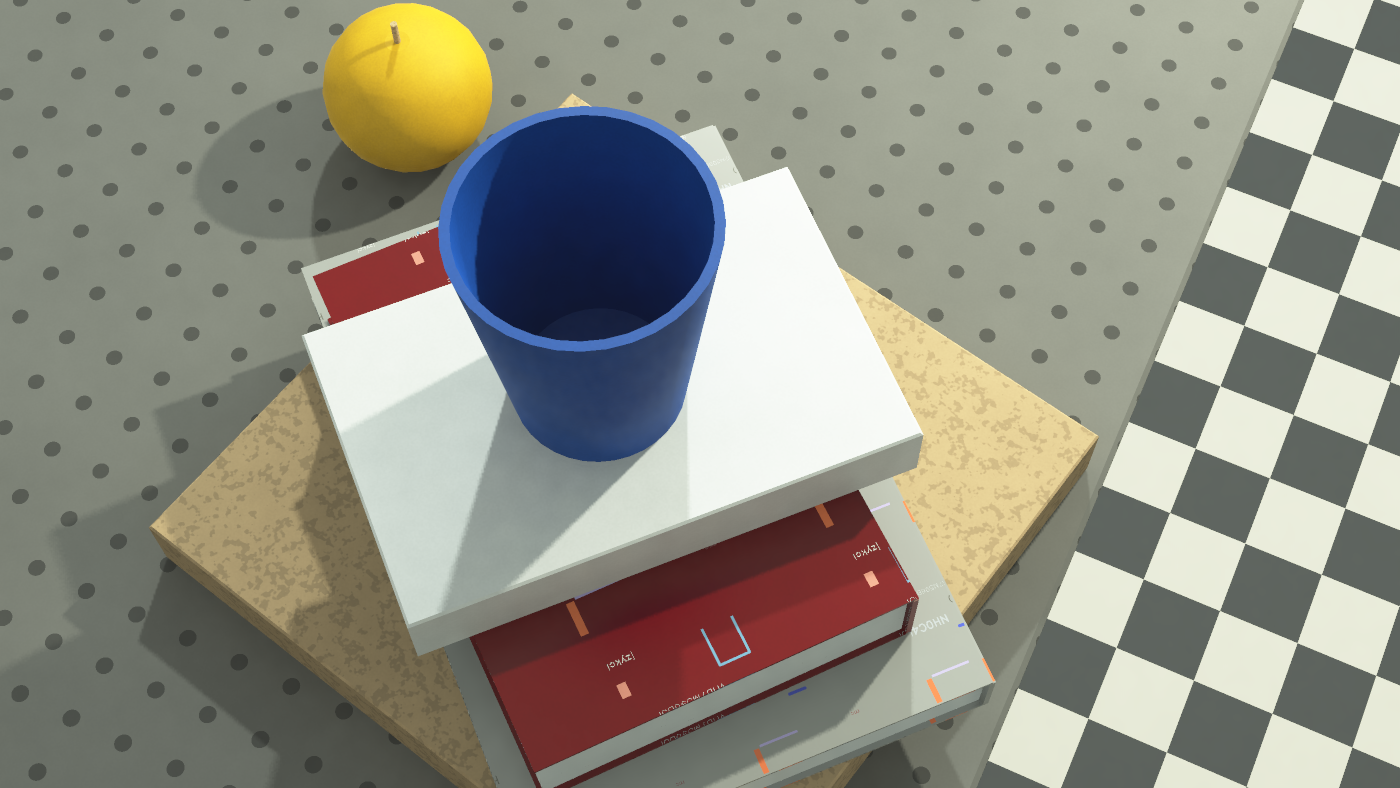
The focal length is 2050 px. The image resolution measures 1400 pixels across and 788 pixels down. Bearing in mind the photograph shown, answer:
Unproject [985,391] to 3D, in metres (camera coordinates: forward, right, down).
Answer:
(0.712, 0.099, -0.001)

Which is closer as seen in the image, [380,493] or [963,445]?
[380,493]

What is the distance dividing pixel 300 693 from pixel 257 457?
0.268ft

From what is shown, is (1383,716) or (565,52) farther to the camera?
(1383,716)

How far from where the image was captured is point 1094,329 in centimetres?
75.4

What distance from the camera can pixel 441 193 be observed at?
78.2 centimetres

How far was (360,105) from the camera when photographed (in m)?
0.74

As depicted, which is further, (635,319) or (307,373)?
(307,373)

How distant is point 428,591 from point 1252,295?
3.628 ft

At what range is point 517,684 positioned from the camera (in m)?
0.61

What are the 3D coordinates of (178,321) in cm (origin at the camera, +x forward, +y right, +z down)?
(75.7, -19.3, -2.7)

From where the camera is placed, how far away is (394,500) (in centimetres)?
61.0

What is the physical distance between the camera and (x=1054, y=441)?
70.3 cm

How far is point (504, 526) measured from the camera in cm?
60.6

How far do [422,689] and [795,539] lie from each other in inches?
5.27

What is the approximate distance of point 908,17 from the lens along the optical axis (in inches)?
32.24

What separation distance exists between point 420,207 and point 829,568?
245 mm
